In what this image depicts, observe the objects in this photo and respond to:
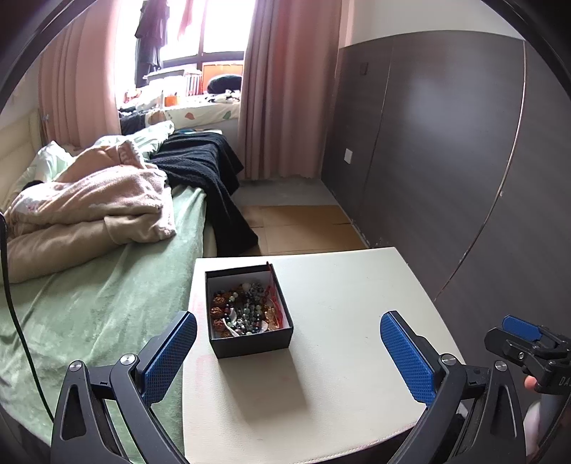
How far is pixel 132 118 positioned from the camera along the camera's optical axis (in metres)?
1.161

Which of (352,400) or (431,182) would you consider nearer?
(352,400)

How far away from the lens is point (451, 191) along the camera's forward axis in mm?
587

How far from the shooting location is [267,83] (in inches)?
45.50

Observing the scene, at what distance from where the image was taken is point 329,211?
1422mm

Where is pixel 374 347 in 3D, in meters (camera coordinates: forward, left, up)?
(0.288, -0.131, -0.150)

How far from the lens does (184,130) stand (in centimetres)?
130.5

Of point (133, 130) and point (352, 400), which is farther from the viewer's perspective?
point (133, 130)

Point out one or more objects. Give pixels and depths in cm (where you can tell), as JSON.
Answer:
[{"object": "dark panelled wall", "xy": [445, 160], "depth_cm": 58.5}, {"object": "pink blanket", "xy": [89, 211]}, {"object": "bed", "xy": [89, 303]}, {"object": "black throw", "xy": [203, 167], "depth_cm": 69.0}, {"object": "white table", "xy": [339, 374], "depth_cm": 25.6}, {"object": "small black box", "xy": [249, 342], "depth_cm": 24.6}]

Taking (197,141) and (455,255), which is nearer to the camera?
(455,255)

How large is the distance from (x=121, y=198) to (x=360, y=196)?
1173 mm

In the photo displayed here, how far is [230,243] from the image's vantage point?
2.951 feet

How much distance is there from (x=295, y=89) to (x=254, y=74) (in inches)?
12.02

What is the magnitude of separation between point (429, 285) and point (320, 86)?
1.398 m

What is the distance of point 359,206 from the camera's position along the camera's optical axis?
124.7 centimetres

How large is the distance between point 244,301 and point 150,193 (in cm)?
37.8

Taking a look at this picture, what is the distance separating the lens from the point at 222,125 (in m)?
1.378

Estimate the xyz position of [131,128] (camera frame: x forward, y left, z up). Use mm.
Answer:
(1176, 1188, 913)
